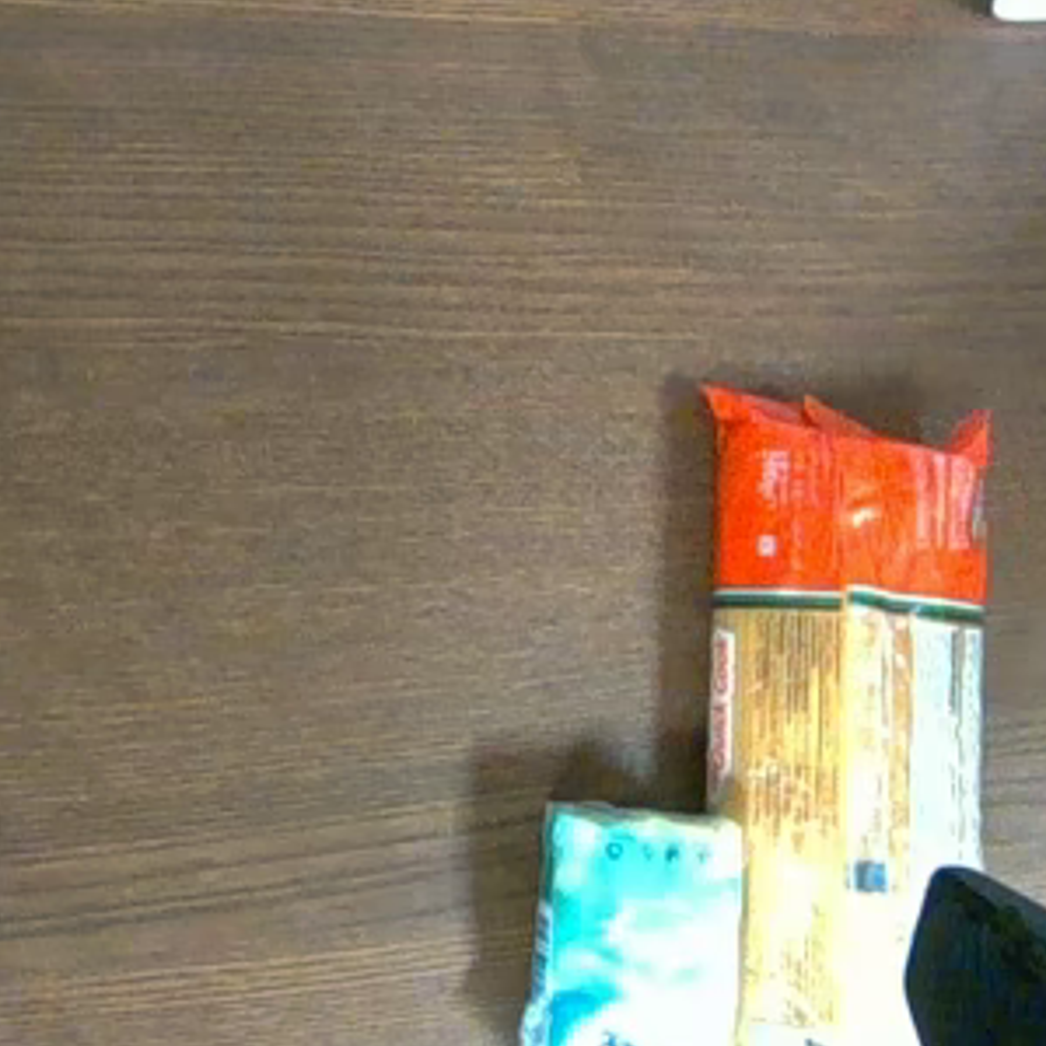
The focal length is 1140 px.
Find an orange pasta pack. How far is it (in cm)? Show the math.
Pixel: (851, 505)
Edges: (708, 776), (977, 779)
Size in pixels = sqrt((977 - 708)^2 + (779 - 776)^2) = 269 px
Actual size ≈ 7.7 cm
Depth = focal length * actual size / size in pixels = 1140 * 7.7 / 269 = 32.6 cm
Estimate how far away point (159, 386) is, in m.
0.336
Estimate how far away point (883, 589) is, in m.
0.328
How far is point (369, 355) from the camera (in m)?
0.349
